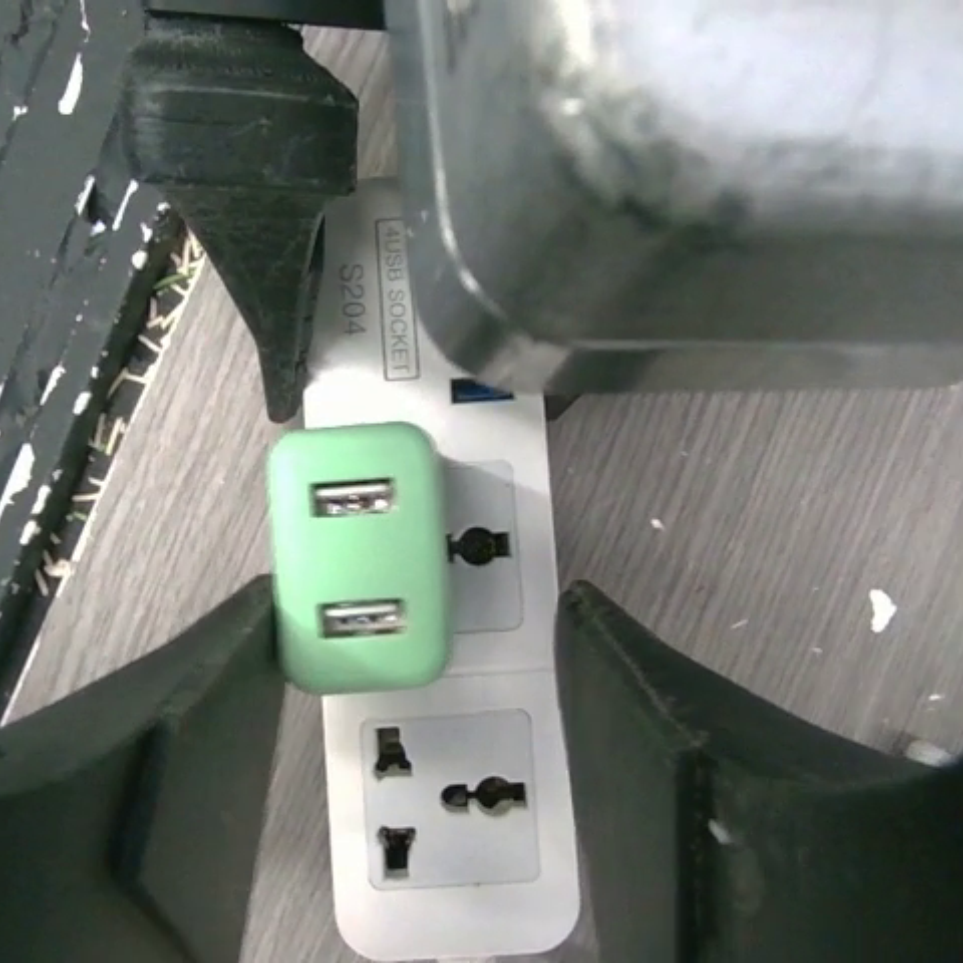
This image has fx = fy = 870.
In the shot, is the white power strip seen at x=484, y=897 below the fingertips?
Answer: yes
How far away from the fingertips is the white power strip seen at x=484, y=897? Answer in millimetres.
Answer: 64 millimetres
